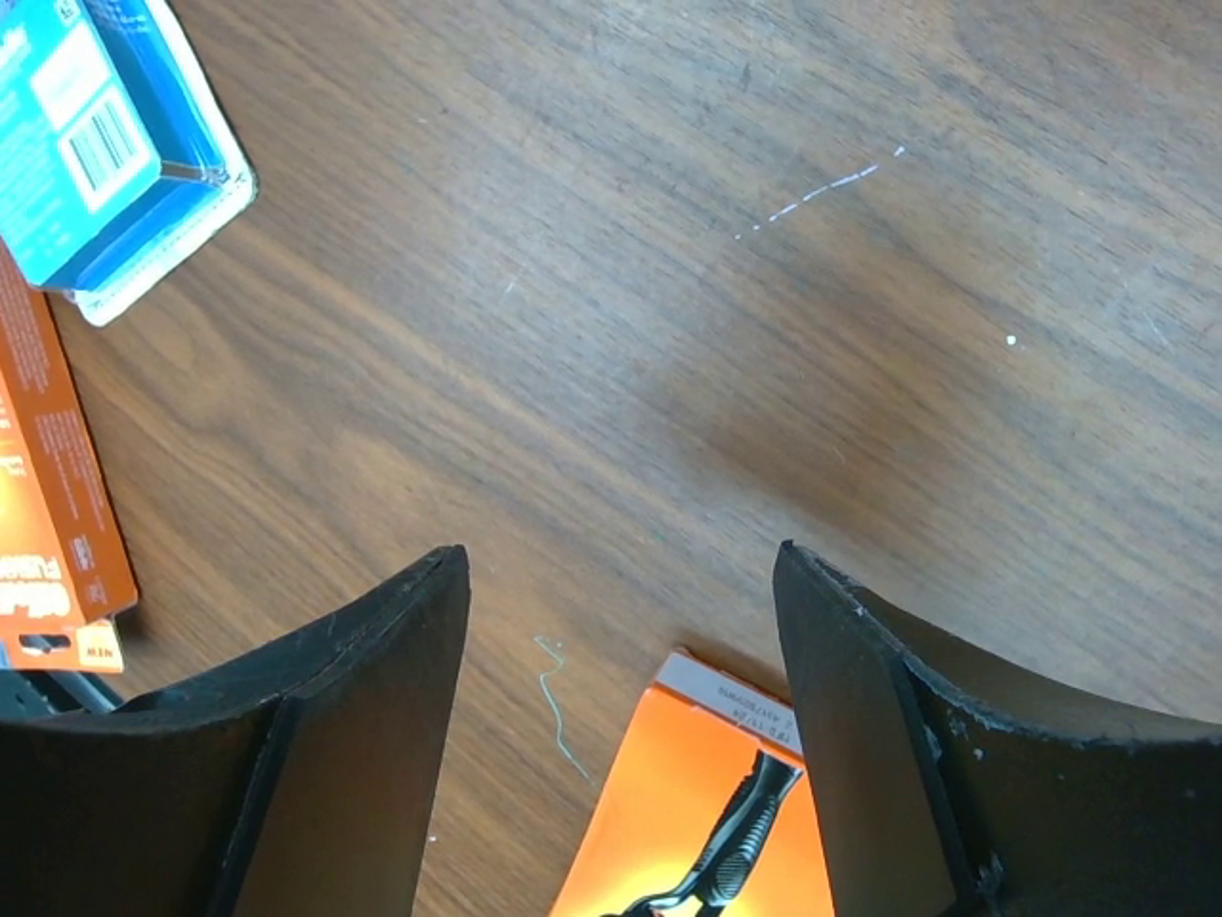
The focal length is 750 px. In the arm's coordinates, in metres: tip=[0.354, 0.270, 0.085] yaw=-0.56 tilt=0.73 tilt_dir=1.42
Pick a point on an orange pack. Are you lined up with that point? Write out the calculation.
Orange pack: pixel (701, 822)
Going straight down, the gripper lands at: (706, 481)
Offset right in the picture: about 0.006 m
Offset up in the picture: about -0.098 m
Picture right, in the arm's axes = (cos(yaw), sin(yaw)) = (cos(-0.56), sin(-0.56)) = (0.847, -0.531)
Picture up, in the arm's axes = (-sin(yaw), cos(yaw)) = (0.531, 0.847)
Move = offset right * picture right + offset up * picture up = 0.006 * (0.847, -0.531) + (-0.098) * (0.531, 0.847) = (-0.047, -0.086) m
Target = tip + move = (0.354, 0.270) + (-0.047, -0.086) = (0.307, 0.184) m
Distance to move = sqrt((-0.047)^2 + (-0.086)^2) = 0.098 m
Lined up (within 0.02 m)? 0.098 >= 0.02, so no
